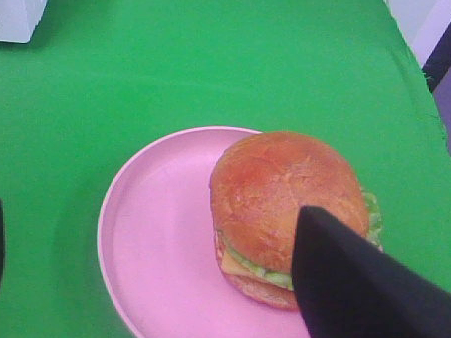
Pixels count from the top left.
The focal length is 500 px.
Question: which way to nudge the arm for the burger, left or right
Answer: right

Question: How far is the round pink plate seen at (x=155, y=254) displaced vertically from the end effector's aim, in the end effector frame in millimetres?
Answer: down: 165 millimetres

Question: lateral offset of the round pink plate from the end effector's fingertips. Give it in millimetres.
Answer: right: 5 millimetres

